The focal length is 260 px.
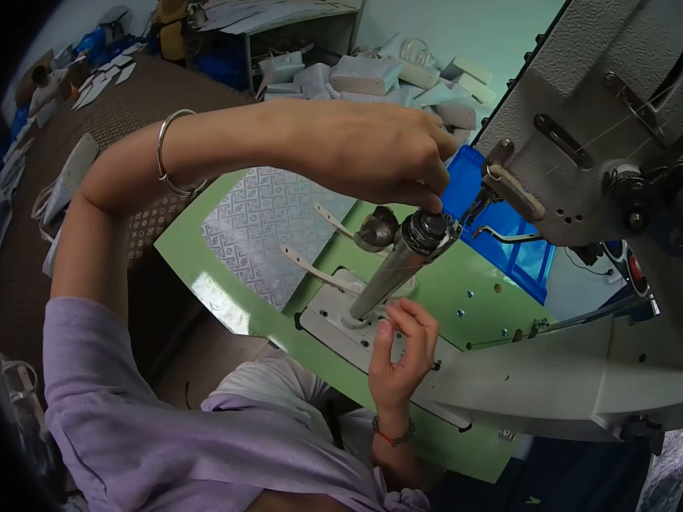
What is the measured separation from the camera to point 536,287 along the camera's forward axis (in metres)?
0.70

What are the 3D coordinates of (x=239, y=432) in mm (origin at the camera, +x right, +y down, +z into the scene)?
(-87, 140, 166)

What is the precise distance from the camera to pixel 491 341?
2.057 ft

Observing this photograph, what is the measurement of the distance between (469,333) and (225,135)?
722mm

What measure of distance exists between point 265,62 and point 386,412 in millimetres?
2335

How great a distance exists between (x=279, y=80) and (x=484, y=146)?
2084 millimetres

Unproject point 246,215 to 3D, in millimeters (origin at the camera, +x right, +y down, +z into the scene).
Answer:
(-217, -91, 564)

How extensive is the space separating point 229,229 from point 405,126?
1.633 ft

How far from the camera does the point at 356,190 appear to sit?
0.539 feet

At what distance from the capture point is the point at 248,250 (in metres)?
0.55

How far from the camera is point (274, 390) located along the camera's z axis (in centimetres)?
50.4

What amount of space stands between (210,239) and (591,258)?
0.64 m

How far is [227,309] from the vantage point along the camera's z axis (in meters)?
0.59

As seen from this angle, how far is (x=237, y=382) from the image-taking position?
1.664ft

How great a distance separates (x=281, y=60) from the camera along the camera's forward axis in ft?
5.45

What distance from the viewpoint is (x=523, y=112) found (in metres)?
0.08

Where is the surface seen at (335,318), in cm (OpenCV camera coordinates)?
(-1.6, 14.2, 58.6)
